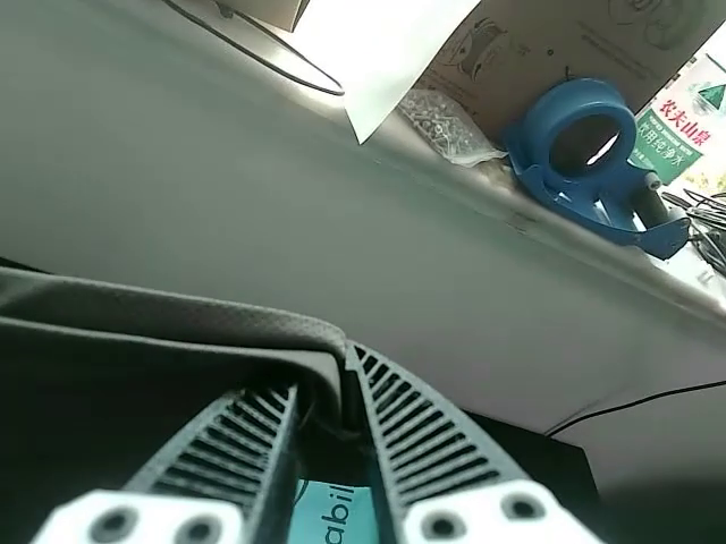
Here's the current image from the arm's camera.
Question: distance from the surface at <567, 215> to the surface at <635, 171>? Report lengths in cm. Number only.
Answer: 8.9

Question: distance from the surface at <83, 19> to the surface at <489, 389>? Report lengths in cm. Number only.
Answer: 50.9

Question: distance from the surface at <280, 304> to the surface at <680, 47>? Report lengths in cm. Number only.
Answer: 38.6

Question: depth from camera for the surface at <280, 304>
Report lengths in cm. Number only.
Answer: 50.0

